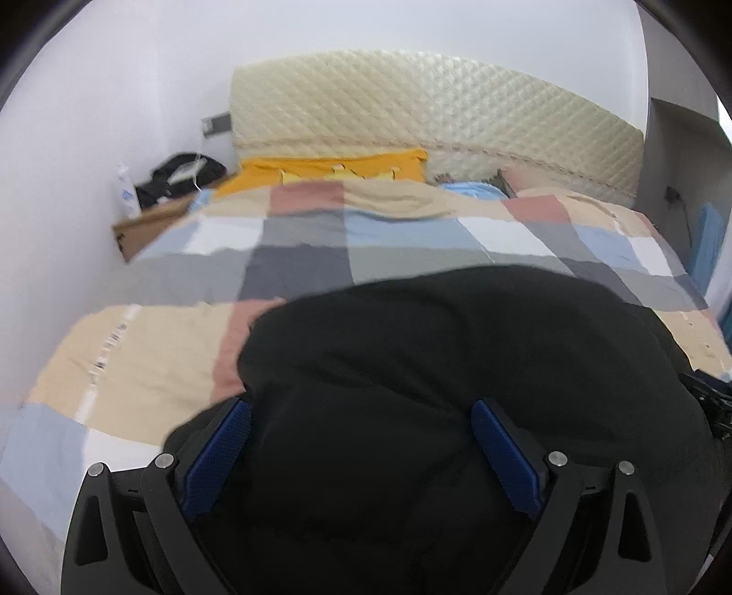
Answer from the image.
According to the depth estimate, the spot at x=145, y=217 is 71.2 cm from the camera.
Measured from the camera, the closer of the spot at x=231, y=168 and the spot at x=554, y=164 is the spot at x=554, y=164.
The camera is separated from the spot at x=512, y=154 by 75.9 cm.
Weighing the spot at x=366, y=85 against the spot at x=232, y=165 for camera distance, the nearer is the spot at x=366, y=85.
